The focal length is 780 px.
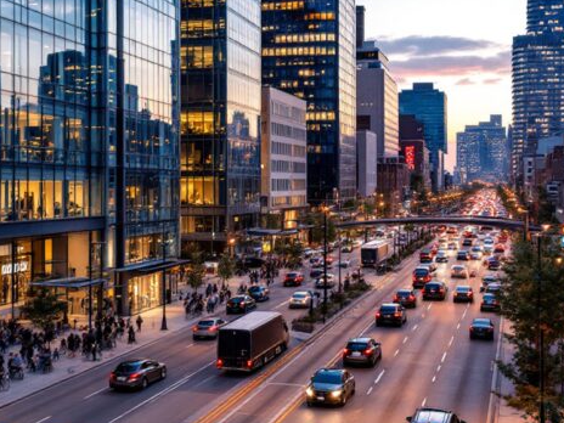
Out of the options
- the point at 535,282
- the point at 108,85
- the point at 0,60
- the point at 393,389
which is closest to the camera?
the point at 535,282

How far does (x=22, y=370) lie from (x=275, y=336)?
14.9 meters

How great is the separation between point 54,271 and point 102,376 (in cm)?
2716

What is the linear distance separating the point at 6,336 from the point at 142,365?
1739 centimetres

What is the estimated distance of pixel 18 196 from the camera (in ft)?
201

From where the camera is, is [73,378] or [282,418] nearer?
[282,418]

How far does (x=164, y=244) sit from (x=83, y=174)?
11.6 m

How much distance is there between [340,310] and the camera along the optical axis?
6900cm

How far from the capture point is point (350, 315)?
67085 mm

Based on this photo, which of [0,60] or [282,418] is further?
[0,60]

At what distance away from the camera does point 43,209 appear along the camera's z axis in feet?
211

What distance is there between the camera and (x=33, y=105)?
6319 cm

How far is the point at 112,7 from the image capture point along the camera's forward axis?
72267 mm

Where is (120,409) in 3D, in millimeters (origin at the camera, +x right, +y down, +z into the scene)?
(-7471, 9164, 35574)

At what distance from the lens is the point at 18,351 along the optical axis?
50.0 m

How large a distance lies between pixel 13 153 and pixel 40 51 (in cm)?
949

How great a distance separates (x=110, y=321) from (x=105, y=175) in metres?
19.4

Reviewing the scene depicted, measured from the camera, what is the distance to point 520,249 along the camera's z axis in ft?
133

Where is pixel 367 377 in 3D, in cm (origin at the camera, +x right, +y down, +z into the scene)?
(465, 903, 4246)

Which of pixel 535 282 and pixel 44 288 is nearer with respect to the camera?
pixel 535 282

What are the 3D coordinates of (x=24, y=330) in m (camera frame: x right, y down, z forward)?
(-17.80, 8.20, 52.98)

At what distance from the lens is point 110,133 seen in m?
71.8

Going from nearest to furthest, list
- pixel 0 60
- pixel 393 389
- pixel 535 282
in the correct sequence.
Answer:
pixel 535 282
pixel 393 389
pixel 0 60
